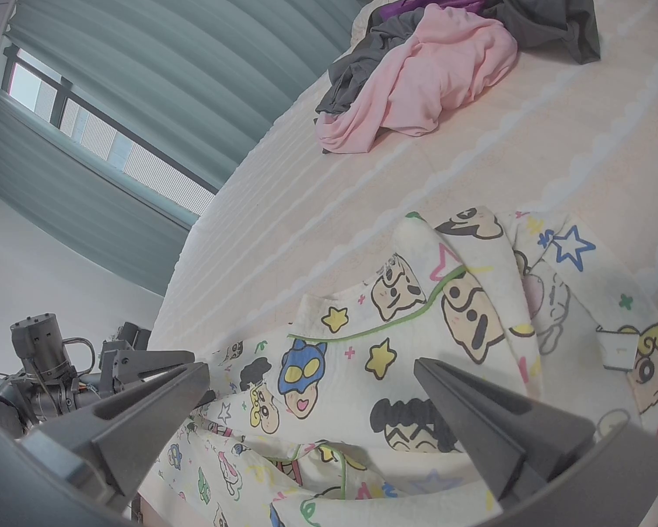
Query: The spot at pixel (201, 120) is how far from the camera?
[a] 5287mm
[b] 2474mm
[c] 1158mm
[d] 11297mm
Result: [c] 1158mm
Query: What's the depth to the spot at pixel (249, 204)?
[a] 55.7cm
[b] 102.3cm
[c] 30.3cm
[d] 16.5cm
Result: [a] 55.7cm
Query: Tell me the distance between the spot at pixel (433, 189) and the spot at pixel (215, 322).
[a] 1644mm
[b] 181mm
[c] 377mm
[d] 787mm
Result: [c] 377mm
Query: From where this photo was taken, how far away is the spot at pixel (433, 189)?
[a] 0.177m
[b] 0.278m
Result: [a] 0.177m
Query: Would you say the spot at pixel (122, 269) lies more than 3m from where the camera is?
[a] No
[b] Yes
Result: [a] No
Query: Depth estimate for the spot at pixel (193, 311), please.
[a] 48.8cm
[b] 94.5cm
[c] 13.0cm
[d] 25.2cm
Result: [a] 48.8cm
